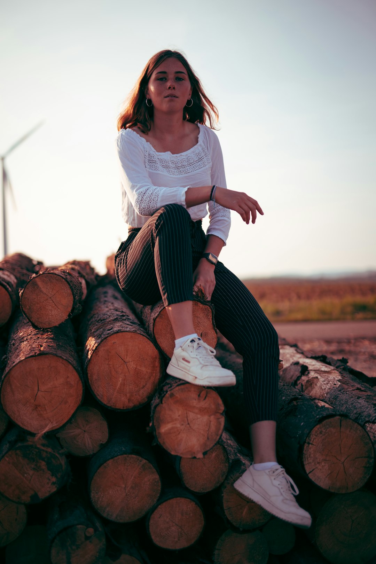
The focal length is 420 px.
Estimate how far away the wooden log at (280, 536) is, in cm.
259.0
